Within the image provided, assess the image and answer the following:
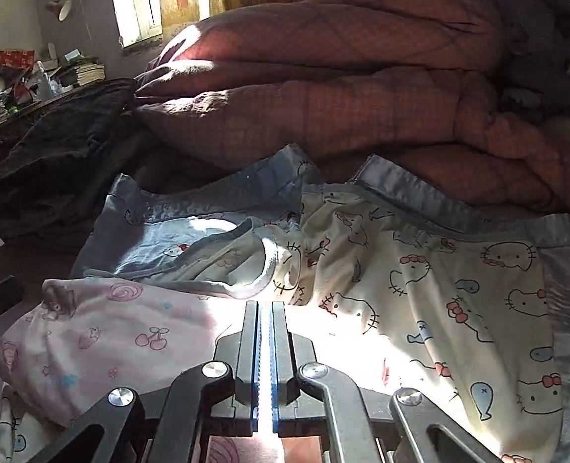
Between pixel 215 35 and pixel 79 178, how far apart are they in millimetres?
318

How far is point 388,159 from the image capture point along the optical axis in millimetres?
344

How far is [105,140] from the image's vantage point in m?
0.364

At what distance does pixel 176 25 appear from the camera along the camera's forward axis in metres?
1.053

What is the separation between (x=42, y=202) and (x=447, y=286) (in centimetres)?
44.8

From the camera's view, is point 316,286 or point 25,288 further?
point 25,288

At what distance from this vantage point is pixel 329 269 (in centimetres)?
23.6

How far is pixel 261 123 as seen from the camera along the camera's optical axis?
1.198ft

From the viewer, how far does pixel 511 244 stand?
241 mm

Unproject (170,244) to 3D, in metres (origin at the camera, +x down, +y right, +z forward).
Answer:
(0.014, -0.127, 0.322)

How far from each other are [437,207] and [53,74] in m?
1.722

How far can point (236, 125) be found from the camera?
1.222ft

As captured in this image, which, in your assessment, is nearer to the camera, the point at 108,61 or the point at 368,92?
the point at 368,92

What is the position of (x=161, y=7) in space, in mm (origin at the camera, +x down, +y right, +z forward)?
(-1002, -530, 999)

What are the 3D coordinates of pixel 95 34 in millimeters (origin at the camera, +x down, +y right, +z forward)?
(-1083, -1008, 1160)

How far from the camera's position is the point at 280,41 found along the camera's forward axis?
38.0cm

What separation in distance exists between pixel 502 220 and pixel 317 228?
0.727ft

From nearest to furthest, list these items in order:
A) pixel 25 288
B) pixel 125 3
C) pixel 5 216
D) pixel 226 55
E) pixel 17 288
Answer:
pixel 17 288
pixel 25 288
pixel 5 216
pixel 226 55
pixel 125 3

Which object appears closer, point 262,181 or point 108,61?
point 262,181

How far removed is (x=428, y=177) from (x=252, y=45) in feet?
1.044

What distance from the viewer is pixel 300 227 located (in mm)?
299

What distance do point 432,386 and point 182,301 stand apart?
0.171 m

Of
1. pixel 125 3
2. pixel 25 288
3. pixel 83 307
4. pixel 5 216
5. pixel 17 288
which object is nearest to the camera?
pixel 17 288
